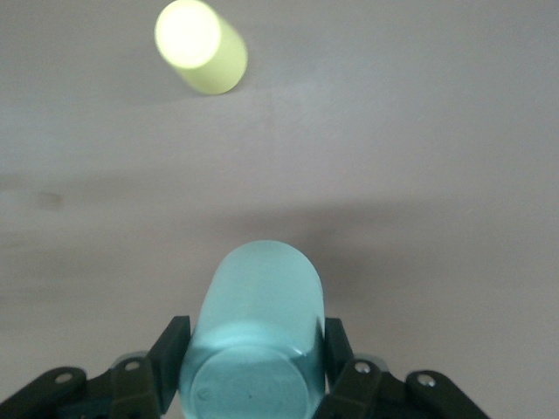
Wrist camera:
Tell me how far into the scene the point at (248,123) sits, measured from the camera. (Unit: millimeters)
375 mm
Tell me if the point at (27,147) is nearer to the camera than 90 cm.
yes
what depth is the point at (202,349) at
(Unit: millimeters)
118 mm
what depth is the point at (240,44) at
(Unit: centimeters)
34.8 cm
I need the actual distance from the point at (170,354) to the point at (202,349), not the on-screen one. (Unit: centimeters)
1.8 cm
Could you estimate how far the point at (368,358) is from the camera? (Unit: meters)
0.118 m
